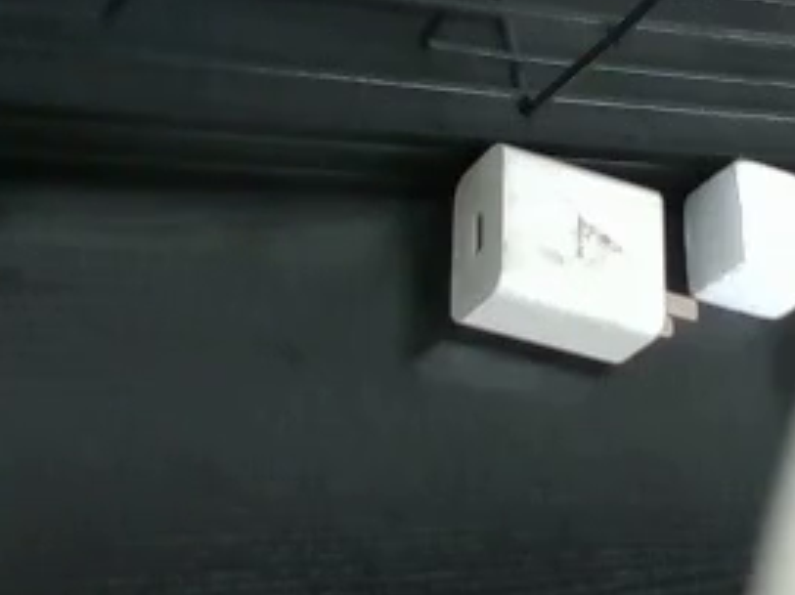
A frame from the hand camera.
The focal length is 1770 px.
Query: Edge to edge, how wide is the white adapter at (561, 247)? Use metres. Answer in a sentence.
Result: Edge to edge, the white adapter at (561, 247) spans 0.062 m.
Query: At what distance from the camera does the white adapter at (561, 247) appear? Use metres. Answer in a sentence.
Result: The camera is separated from the white adapter at (561, 247) by 0.490 m.
